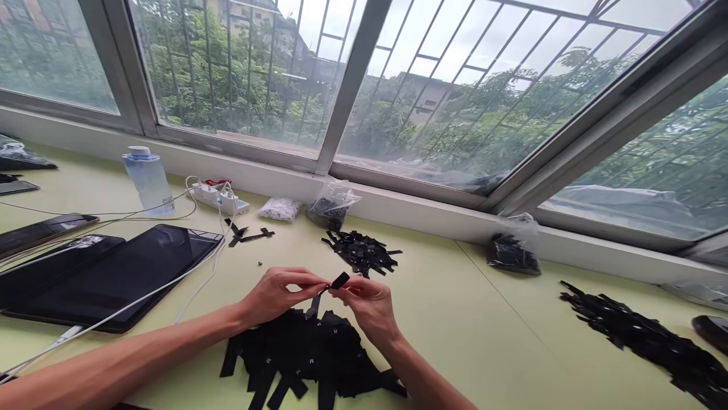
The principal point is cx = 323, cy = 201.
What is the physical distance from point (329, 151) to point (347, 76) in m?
0.26

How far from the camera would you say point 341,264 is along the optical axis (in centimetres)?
44.9

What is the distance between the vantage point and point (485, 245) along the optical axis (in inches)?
26.69

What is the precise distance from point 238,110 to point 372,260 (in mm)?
5271

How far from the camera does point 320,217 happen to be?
54.3 centimetres

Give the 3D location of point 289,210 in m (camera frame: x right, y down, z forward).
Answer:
(-0.108, 0.039, 0.568)

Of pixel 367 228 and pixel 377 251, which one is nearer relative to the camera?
pixel 377 251

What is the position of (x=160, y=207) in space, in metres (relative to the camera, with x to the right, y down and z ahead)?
(-0.428, 0.023, 0.467)

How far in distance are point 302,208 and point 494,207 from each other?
749mm

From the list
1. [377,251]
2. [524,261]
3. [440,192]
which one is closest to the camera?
[377,251]

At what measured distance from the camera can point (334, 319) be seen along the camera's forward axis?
1.040ft

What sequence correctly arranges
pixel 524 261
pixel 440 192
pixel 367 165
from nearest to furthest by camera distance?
1. pixel 524 261
2. pixel 440 192
3. pixel 367 165

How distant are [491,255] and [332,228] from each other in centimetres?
55.8

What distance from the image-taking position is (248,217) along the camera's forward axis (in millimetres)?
544

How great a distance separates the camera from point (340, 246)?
1.631 feet

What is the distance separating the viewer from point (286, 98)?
498.0 cm

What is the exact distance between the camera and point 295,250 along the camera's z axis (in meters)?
0.47

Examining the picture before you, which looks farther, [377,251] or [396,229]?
[396,229]

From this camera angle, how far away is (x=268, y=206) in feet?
1.85

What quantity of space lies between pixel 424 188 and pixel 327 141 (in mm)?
486

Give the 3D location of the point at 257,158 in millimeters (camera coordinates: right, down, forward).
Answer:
(-254, -217, 682)

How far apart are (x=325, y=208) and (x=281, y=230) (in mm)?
156

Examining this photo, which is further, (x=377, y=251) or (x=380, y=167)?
(x=380, y=167)
